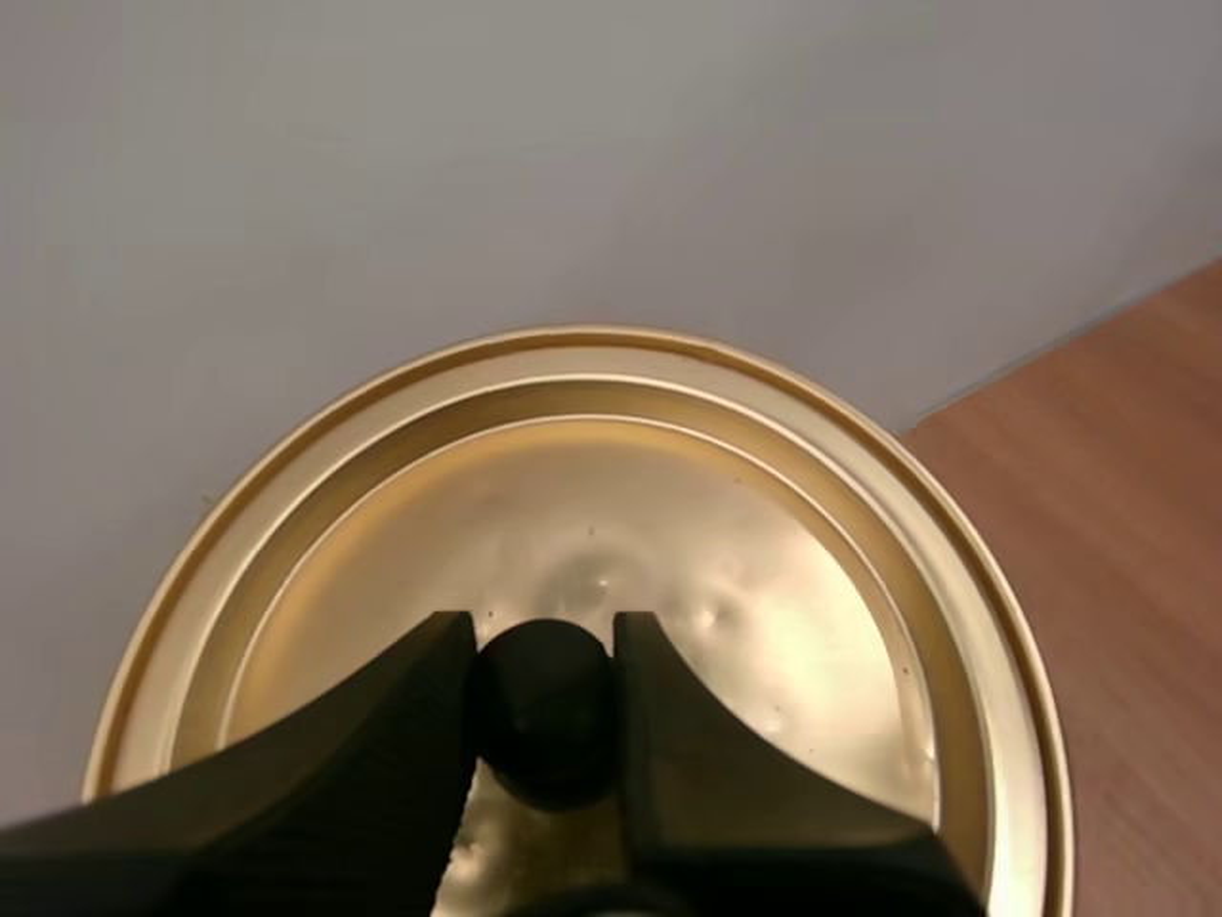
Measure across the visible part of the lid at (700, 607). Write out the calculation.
Physical span ≈ 15.7 cm
Opposite edges: (191, 541), (1035, 651)
Span in the image = sqrt((1035 - 191)^2 + (651 - 541)^2) = 851 px
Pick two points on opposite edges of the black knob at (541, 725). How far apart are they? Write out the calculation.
Physical span ≈ 2.9 cm
Opposite edges: (536, 619), (546, 808)
Span in the image = sqrt((546 - 536)^2 + (808 - 619)^2) = 189 px
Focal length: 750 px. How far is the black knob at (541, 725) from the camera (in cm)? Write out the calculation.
Depth = focal length * physical span / span in the image = 750 * 2.9 / 189 = 11.5 cm
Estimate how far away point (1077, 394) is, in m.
0.456
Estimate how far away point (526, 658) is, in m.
0.116
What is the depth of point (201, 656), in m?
0.137
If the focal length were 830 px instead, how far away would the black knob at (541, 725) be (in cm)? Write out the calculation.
Depth = focal length * physical span / span in the image = 830 * 2.9 / 189 = 12.7 cm
